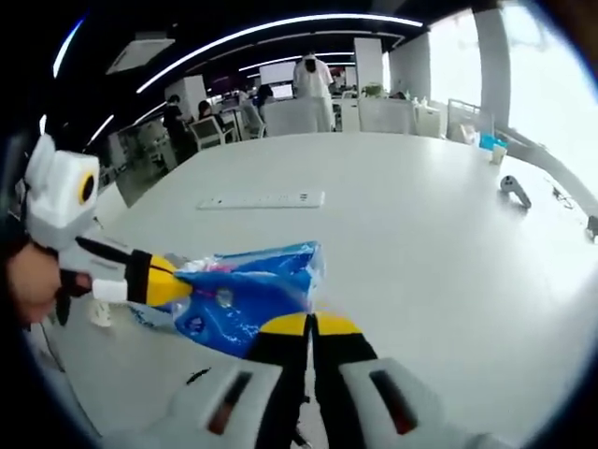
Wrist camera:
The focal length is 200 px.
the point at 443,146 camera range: 0.626 m
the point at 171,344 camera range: 0.171 m
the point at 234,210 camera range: 0.388 m
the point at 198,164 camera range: 0.736 m
